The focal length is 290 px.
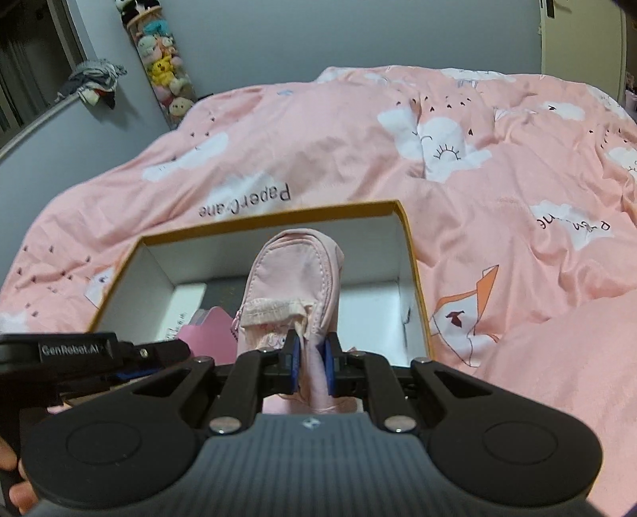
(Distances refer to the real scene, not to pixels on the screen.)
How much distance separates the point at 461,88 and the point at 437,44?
3.803ft

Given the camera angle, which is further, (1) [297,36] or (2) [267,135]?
(1) [297,36]

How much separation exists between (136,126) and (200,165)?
153.7 centimetres

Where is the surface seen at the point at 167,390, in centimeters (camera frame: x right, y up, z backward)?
(-4.1, -3.4, -7.0)

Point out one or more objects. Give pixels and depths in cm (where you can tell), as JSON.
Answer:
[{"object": "notebook", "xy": [211, 330]}, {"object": "pink bed cover", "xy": [477, 159], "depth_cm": 42.0}, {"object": "box", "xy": [411, 255], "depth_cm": 21.4}, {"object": "pink zip pouch", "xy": [297, 275], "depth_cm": 15.0}, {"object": "rail", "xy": [38, 122]}]

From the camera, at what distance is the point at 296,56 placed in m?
1.480

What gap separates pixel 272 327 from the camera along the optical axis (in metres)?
0.141

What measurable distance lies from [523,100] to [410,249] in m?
0.779

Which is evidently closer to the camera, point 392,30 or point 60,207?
point 60,207

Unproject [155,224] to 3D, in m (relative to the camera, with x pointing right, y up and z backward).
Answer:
(-0.291, 0.079, -0.490)

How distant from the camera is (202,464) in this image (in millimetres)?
42

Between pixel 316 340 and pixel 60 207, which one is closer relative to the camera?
pixel 316 340

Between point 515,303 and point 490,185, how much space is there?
0.635 feet

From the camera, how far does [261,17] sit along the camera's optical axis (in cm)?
128.3

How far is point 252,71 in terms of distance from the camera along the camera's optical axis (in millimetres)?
1587

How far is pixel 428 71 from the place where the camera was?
75.3 centimetres

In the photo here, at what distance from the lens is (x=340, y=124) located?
419 millimetres

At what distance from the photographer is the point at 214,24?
1317 mm
